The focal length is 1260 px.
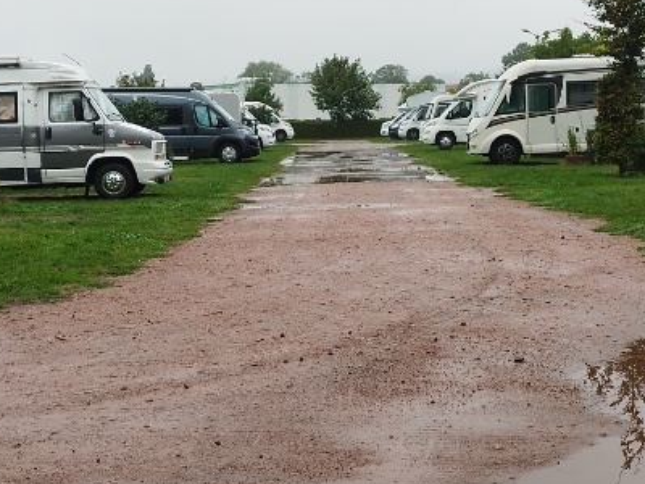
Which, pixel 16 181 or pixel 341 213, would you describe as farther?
pixel 16 181

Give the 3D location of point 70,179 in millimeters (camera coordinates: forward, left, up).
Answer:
(22743, 4545, 1121)

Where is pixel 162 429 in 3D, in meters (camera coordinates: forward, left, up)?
(6.17, 0.78, -0.92)

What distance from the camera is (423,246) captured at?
13.7 metres

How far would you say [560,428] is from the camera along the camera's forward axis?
19.7ft

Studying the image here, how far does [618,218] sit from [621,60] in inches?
510

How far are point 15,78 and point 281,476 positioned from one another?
18.6 metres

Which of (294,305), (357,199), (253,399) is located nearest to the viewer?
(253,399)

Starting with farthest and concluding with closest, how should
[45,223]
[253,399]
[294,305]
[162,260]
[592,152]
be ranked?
[592,152] > [45,223] > [162,260] > [294,305] > [253,399]

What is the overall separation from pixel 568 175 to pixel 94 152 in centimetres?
1005

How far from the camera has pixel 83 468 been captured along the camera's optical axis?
5.55m

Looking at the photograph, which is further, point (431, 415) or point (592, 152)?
point (592, 152)

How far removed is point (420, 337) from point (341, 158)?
110 feet

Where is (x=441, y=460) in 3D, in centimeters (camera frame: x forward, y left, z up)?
(554, -52, -96)

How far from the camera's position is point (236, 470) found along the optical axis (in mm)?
5468

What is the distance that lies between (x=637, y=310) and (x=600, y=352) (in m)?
1.59

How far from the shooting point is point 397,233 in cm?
1528

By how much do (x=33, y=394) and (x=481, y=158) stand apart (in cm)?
3080

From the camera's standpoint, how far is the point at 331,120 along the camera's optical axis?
3090 inches

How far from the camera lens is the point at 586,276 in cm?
1105

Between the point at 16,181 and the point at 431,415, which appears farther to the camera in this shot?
the point at 16,181

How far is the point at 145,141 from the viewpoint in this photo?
2306 cm

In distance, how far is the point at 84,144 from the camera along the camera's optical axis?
22.6m
